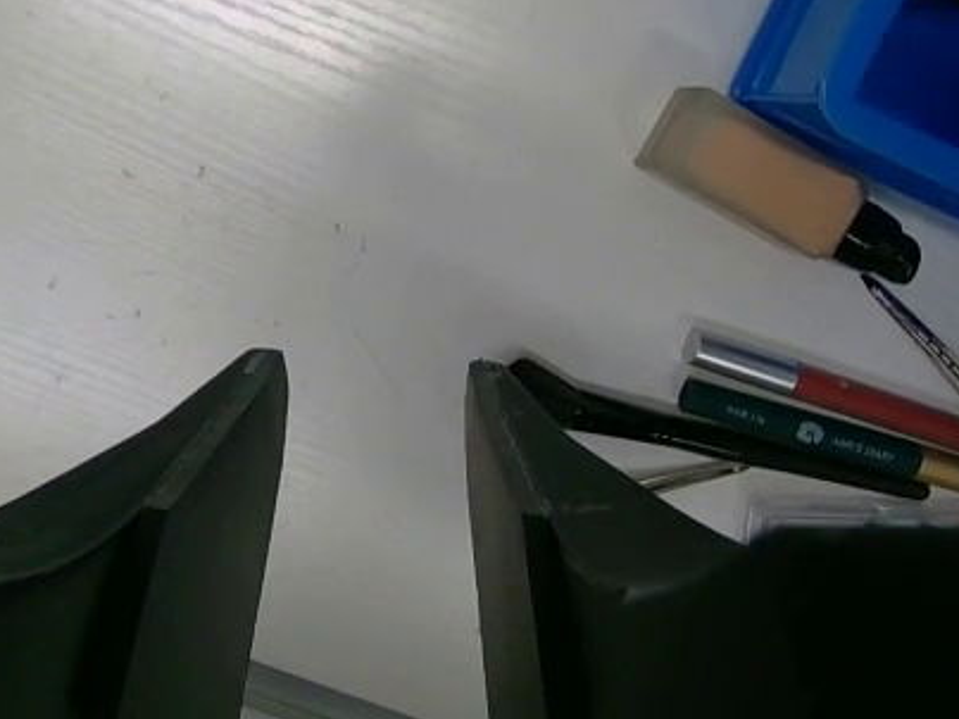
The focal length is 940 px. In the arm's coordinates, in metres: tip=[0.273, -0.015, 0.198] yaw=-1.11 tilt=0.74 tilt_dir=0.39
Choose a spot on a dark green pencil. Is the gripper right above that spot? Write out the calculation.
Dark green pencil: at (824, 439)
Spot straight below the gripper: (363, 239)
Error right in the picture ~ 0.169 m
Error up in the picture ~ -0.073 m
Picture right, in the arm's axes = (cos(yaw), sin(yaw)) = (cos(-1.11), sin(-1.11)) = (0.445, -0.896)
Picture up, in the arm's axes = (-sin(yaw), cos(yaw)) = (0.896, 0.445)
Move = error right * picture right + error up * picture up = 0.169 * (0.445, -0.896) + (-0.073) * (0.896, 0.445) = (0.010, -0.184) m
Target = tip + move = (0.273, -0.015) + (0.010, -0.184) = (0.283, -0.199) m
Length of the move = sqrt(0.010**2 + (-0.184)**2) = 0.184 m
Lined up (within 0.02 m)? 0.184 >= 0.02, so no
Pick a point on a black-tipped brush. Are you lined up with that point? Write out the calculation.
Black-tipped brush: at (610, 403)
Spot straight below the gripper: (363, 239)
Error right in the picture ~ 0.091 m
Error up in the picture ~ -0.061 m
Picture right, in the arm's axes = (cos(yaw), sin(yaw)) = (cos(-1.11), sin(-1.11)) = (0.445, -0.896)
Picture up, in the arm's axes = (-sin(yaw), cos(yaw)) = (0.896, 0.445)
Move = error right * picture right + error up * picture up = 0.091 * (0.445, -0.896) + (-0.061) * (0.896, 0.445) = (-0.014, -0.109) m
Target = tip + move = (0.273, -0.015) + (-0.014, -0.109) = (0.259, -0.124) m
Length of the move = sqrt((-0.014)**2 + (-0.109)**2) = 0.110 m
Lined up (within 0.02 m)? 0.110 >= 0.02, so no
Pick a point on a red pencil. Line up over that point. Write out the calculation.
Red pencil: at (872, 391)
Spot straight below the gripper: (363, 239)
Error right in the picture ~ 0.188 m
Error up in the picture ~ -0.055 m
Picture right, in the arm's axes = (cos(yaw), sin(yaw)) = (cos(-1.11), sin(-1.11)) = (0.445, -0.896)
Picture up, in the arm's axes = (-sin(yaw), cos(yaw)) = (0.896, 0.445)
Move = error right * picture right + error up * picture up = 0.188 * (0.445, -0.896) + (-0.055) * (0.896, 0.445) = (0.034, -0.193) m
Target = tip + move = (0.273, -0.015) + (0.034, -0.193) = (0.307, -0.208) m
Length of the move = sqrt(0.034**2 + (-0.193)**2) = 0.196 m
Lined up already (within 0.02 m)? 0.196 >= 0.02, so no
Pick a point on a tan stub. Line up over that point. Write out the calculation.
Tan stub: at (760, 172)
Spot straight below the gripper: (363, 239)
Error right in the picture ~ 0.130 m
Error up in the picture ~ 0.026 m
Picture right, in the arm's axes = (cos(yaw), sin(yaw)) = (cos(-1.11), sin(-1.11)) = (0.445, -0.896)
Picture up, in the arm's axes = (-sin(yaw), cos(yaw)) = (0.896, 0.445)
Move = error right * picture right + error up * picture up = 0.130 * (0.445, -0.896) + 0.026 * (0.896, 0.445) = (0.081, -0.105) m
Target = tip + move = (0.273, -0.015) + (0.081, -0.105) = (0.354, -0.120) m
Length of the move = sqrt(0.081**2 + (-0.105)**2) = 0.133 m
Lined up already (within 0.02 m)? 0.133 >= 0.02, so no
